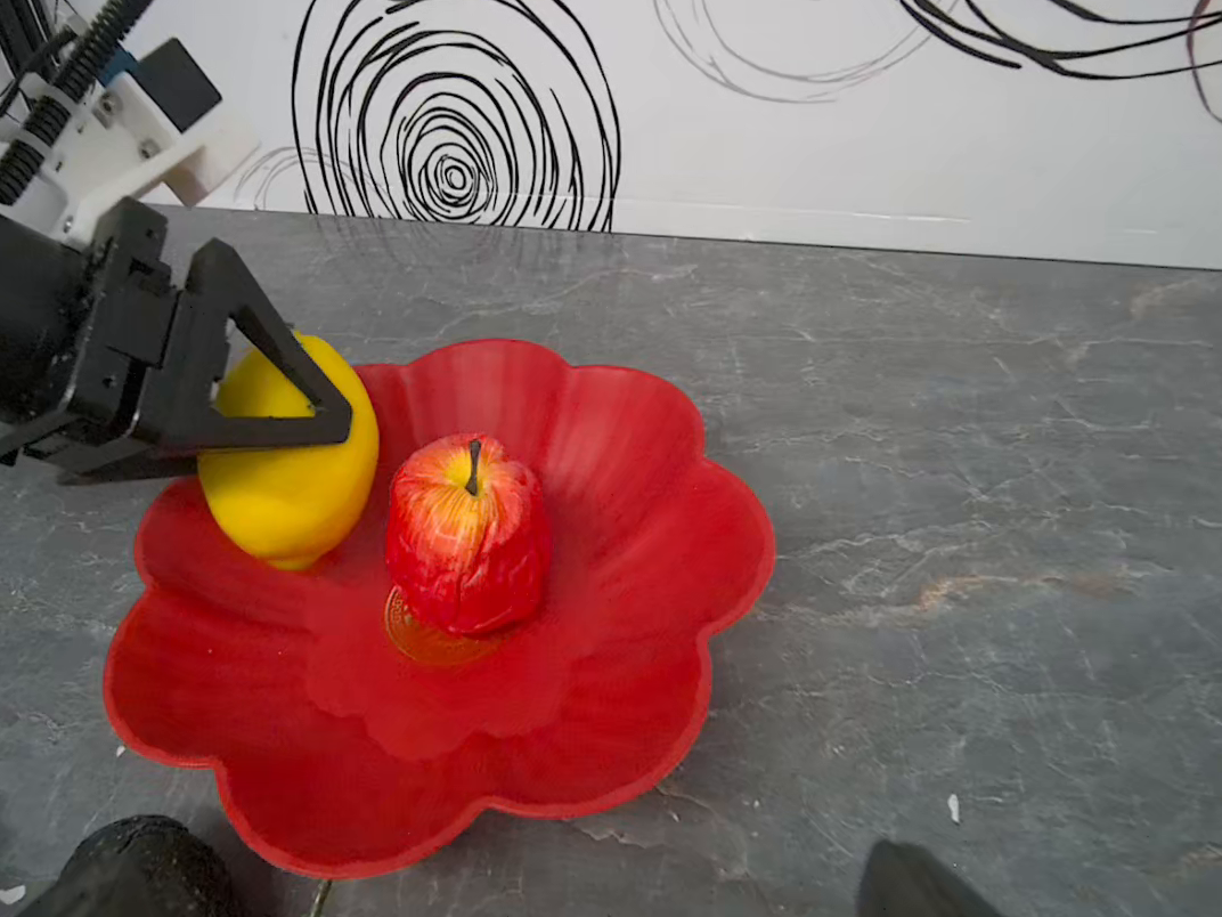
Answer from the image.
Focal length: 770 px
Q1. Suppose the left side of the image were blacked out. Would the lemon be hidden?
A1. yes

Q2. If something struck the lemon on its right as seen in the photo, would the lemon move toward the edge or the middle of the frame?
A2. the edge

